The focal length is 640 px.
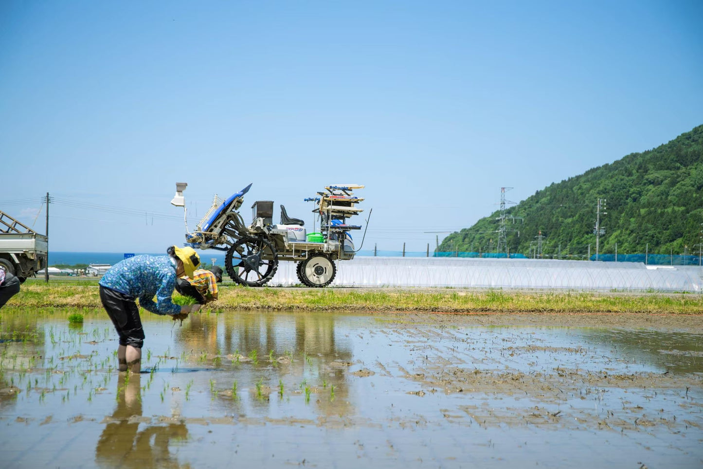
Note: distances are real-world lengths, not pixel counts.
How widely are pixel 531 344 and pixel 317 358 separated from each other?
4405 mm

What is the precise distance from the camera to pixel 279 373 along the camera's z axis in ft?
27.0

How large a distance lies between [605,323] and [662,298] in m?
8.36

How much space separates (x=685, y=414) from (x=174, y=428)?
512 centimetres

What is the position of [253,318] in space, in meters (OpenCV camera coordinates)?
(-2.30, 1.97, 15.05)

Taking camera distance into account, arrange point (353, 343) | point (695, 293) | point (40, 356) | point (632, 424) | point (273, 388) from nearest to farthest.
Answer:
point (632, 424), point (273, 388), point (40, 356), point (353, 343), point (695, 293)

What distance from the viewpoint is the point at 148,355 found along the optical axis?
30.2 ft

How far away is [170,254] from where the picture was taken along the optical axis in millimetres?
8031

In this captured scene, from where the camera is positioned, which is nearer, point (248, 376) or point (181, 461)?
point (181, 461)

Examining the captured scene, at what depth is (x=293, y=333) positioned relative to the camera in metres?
12.4

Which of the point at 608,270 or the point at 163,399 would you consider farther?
the point at 608,270

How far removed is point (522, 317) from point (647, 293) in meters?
12.6

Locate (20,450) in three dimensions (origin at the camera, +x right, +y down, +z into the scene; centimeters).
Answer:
(-258, 168, 498)

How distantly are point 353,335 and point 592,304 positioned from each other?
1078cm

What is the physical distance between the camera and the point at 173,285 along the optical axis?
7879 millimetres

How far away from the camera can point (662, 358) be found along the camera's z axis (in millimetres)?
10352

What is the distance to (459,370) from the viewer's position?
8.68 metres

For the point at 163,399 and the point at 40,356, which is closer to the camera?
the point at 163,399

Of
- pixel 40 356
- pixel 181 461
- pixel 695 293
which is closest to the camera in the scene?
pixel 181 461

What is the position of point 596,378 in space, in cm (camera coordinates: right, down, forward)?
(322, 189, 842)

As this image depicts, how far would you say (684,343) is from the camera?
1232 cm

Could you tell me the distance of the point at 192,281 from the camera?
8.38 meters

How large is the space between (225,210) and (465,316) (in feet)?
31.5
